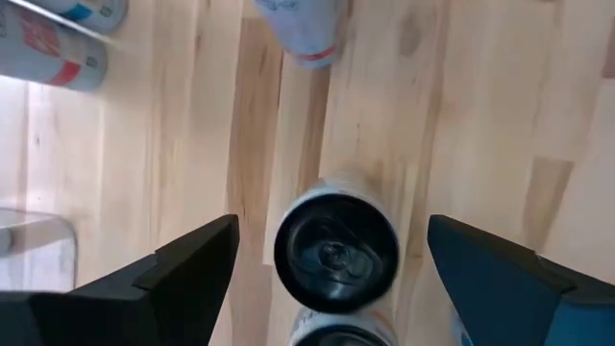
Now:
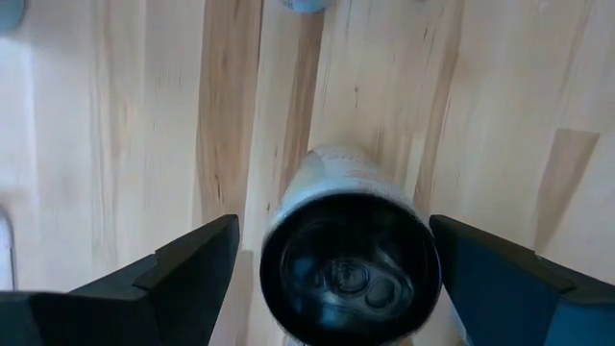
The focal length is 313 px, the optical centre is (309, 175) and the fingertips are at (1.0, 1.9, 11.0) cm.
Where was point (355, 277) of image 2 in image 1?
[341, 257]
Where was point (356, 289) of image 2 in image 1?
[342, 266]
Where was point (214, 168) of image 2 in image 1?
[241, 195]
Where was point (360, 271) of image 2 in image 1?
[346, 253]
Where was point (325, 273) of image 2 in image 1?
[320, 255]
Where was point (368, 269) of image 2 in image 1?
[351, 252]
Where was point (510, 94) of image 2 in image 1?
[490, 129]
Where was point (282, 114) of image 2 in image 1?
[297, 148]
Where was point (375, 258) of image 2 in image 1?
[356, 243]
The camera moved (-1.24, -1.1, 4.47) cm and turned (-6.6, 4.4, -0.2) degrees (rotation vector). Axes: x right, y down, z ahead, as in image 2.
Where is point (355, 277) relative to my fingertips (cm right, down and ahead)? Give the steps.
Same point in image 1: (341, 257)
Lens distortion: small
With the camera's turn undone = (341, 257) rotated by (6.6, -4.4, 0.2) degrees = (316, 219)
Parallax in y = 219 - 277 = -58 px
Pixels from centre = 219 - 175 = 44 px
Depth = (focal length * move down - pixels from centre * move ahead) / parallax = (313 * (-1.1) - 44 * 4.47) / (-58) = (-344.3 - 196.68) / (-58) = -540.98 / (-58) = 9.3 cm
Right of the camera = (x - centre x) * depth / focal length = (355 - 309) * 9.3 / 313 = 1.4 cm
Down from the camera = (y - centre y) * depth / focal length = (277 - 175) * 9.3 / 313 = 3.0 cm
From the fingertips = (right, down, depth) - fingertips = (1.4, 3.0, 9.3) - (1.0, 1.9, 11.0) = (0.4, 1.1, -1.7) cm
Between the fingers? yes
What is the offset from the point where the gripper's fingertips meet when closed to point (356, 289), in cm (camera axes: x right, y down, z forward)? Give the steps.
Same point in image 1: (342, 266)
Lens distortion: small
With the camera's turn undone = (342, 266) rotated by (6.6, -4.4, 0.2) degrees = (317, 228)
Parallax in y = 228 - 289 = -61 px
Pixels from centre = 228 - 175 = 53 px
Depth = (focal length * move down - pixels from centre * move ahead) / parallax = (313 * (-1.1) - 53 * 4.47) / (-61) = (-344.3 - 236.91) / (-61) = -581.21 / (-61) = 9.5 cm
Right of the camera = (x - centre x) * depth / focal length = (356 - 309) * 9.5 / 313 = 1.4 cm
Down from the camera = (y - centre y) * depth / focal length = (289 - 175) * 9.5 / 313 = 3.5 cm
From the fingertips = (right, down, depth) - fingertips = (1.4, 3.5, 9.5) - (1.0, 1.9, 11.0) = (0.4, 1.6, -1.5) cm
Between the fingers? maybe
